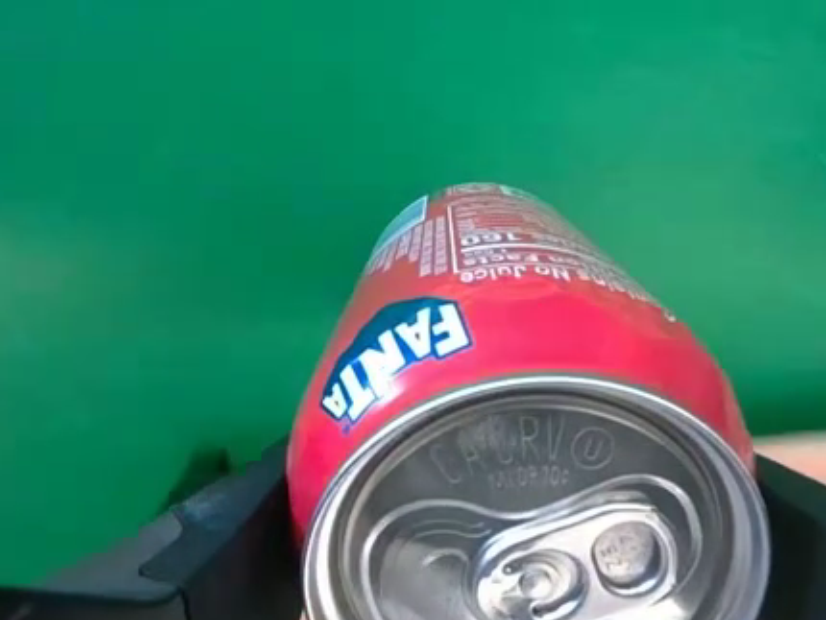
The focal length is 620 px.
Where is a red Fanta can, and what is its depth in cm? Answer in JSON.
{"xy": [523, 482], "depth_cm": 7.6}
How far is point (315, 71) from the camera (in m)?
0.216
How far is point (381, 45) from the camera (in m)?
0.217
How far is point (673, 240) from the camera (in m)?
0.253
